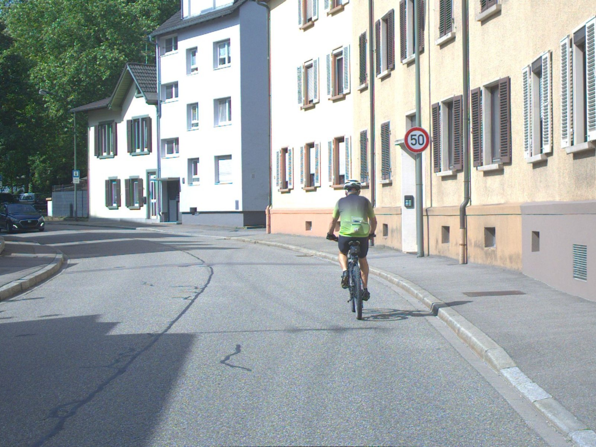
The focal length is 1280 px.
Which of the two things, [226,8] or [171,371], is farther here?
[226,8]

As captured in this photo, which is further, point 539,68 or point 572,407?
point 539,68

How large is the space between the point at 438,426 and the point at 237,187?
176 feet

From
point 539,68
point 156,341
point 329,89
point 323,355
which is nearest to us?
point 323,355

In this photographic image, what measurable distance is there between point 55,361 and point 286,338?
282cm

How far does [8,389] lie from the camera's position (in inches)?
425

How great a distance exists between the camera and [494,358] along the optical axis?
39.4 ft

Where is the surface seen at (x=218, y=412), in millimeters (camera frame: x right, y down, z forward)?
(-575, 1363, 9297)

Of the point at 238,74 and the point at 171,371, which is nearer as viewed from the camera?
the point at 171,371

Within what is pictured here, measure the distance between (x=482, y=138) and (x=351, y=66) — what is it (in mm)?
16825

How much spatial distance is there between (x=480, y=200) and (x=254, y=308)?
8.69 meters

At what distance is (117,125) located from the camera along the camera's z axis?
247ft

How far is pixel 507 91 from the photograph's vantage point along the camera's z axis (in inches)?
939

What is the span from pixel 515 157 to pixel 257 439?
15.2 m

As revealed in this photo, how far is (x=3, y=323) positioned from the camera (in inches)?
699

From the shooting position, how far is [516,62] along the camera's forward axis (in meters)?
22.9

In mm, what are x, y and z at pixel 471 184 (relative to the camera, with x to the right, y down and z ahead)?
(3589, -794, 26334)

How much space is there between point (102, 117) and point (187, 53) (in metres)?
11.2

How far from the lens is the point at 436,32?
1158 inches

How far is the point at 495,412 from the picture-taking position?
9.50m

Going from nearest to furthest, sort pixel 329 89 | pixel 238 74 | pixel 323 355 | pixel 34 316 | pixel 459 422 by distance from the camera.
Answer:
pixel 459 422 → pixel 323 355 → pixel 34 316 → pixel 329 89 → pixel 238 74

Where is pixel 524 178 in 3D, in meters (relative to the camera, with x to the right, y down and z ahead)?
(3.99, -0.78, 22.47)

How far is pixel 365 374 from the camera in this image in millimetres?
11350
